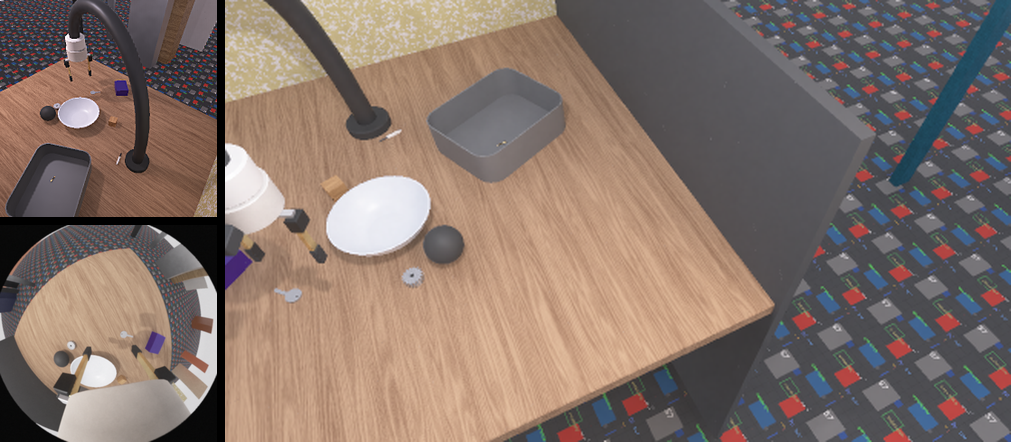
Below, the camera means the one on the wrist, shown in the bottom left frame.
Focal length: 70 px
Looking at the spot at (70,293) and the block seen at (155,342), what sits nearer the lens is the spot at (70,293).
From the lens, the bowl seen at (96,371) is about 28.5 cm away.
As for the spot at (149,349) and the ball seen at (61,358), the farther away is the spot at (149,349).
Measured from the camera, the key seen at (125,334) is 25.5 cm away.
